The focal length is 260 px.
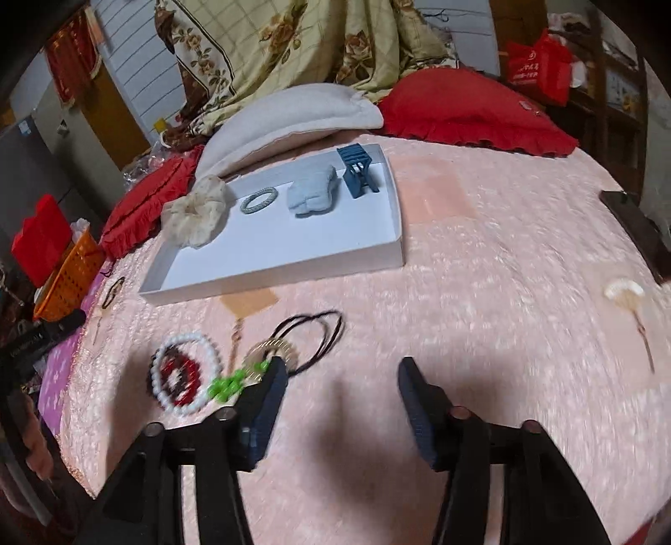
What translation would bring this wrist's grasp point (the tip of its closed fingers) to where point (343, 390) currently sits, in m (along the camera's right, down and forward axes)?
(0.003, 0.029, 0.045)

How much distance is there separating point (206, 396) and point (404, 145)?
16.58 inches

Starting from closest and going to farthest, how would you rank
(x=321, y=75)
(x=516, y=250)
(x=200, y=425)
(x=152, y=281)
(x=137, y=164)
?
(x=200, y=425)
(x=516, y=250)
(x=152, y=281)
(x=321, y=75)
(x=137, y=164)

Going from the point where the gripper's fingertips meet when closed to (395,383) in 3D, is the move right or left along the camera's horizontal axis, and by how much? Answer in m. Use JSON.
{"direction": "right", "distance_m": 0.038}

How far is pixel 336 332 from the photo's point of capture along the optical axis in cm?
19.5

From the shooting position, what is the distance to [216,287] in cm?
25.1

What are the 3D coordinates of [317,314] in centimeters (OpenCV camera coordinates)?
(-1.7, 1.3, 21.5)

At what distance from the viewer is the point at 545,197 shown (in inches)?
8.65

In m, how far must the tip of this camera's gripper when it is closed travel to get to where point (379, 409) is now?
0.06

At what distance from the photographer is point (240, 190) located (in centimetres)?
37.5

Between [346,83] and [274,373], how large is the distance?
39.90 inches

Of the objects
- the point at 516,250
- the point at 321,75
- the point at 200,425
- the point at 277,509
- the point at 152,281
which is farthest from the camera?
the point at 321,75

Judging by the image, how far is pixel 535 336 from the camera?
15.0 cm

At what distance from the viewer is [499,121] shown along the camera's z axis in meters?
0.28

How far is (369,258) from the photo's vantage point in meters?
0.21

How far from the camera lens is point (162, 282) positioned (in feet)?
1.04

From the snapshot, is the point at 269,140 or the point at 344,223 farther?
the point at 269,140

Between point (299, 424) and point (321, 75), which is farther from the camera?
point (321, 75)

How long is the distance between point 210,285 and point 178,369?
9.6 centimetres

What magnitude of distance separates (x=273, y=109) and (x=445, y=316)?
18.47 inches

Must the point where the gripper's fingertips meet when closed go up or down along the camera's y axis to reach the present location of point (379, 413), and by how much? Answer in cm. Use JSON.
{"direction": "down", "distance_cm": 4.0}

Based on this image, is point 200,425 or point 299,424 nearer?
point 200,425

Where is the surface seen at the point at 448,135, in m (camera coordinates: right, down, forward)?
(0.175, -0.257, 0.323)

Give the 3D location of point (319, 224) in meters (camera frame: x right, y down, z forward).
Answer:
(-0.020, -0.083, 0.282)

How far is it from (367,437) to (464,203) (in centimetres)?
24.5

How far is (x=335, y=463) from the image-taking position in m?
0.15

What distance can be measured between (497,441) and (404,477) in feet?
0.30
